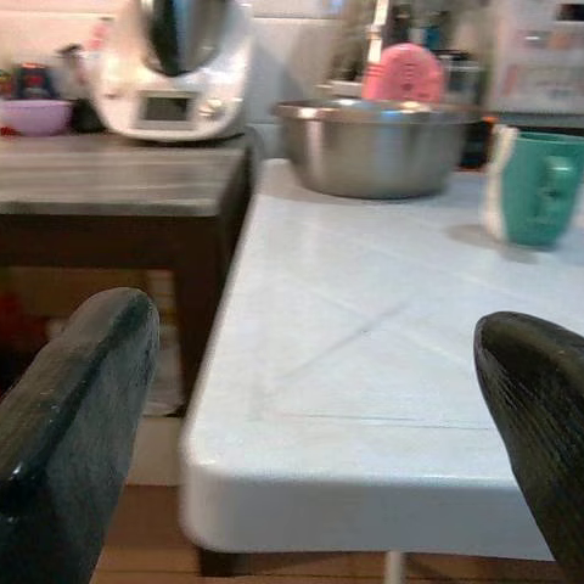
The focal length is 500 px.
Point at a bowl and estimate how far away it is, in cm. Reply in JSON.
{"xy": [31, 116], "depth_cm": 99.2}
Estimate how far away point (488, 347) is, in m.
0.096
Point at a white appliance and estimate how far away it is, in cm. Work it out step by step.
Location: (174, 66)
Opposite edges: (94, 70), (248, 70)
Apparent size = 248 - 94 = 154 px
Physical size ≈ 30.0 cm
Depth = focal length * physical size / apparent size = 500 * 30.0 / 154 = 97.4 cm
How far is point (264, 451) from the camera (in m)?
0.200
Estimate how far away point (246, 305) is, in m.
0.325
